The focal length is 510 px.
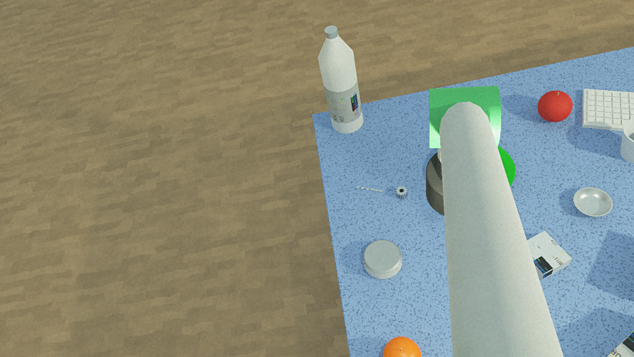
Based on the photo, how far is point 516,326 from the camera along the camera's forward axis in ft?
0.732

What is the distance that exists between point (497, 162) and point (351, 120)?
983mm

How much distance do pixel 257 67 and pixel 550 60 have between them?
1.472 meters

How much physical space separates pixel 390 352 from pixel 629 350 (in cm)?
41.2

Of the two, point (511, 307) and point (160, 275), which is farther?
point (160, 275)

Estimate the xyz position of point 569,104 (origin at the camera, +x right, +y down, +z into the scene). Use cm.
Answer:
(62.0, -18.2, 124.5)

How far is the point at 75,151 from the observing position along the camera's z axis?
259.8cm

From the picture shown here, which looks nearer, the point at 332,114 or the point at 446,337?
the point at 446,337

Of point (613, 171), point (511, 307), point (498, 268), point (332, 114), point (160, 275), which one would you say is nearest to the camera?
point (511, 307)

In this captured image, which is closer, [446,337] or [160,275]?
[446,337]

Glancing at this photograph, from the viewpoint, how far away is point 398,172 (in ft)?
4.220

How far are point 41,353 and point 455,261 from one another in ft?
6.844

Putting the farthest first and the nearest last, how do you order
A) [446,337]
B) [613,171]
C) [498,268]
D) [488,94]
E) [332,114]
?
[332,114], [613,171], [446,337], [488,94], [498,268]

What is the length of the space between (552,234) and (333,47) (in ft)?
2.131

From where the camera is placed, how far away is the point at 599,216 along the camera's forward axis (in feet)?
3.592

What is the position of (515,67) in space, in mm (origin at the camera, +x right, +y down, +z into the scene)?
(947, -528, 2418)

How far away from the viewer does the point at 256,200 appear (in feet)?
7.224

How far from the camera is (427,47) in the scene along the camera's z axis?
261.9 cm

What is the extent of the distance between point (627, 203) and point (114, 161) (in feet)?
7.173

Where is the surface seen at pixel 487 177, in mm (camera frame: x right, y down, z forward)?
(120, -1, 355)

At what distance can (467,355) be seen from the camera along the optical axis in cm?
22.4

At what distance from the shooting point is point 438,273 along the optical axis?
1.101m

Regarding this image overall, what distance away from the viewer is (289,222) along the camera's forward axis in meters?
2.099
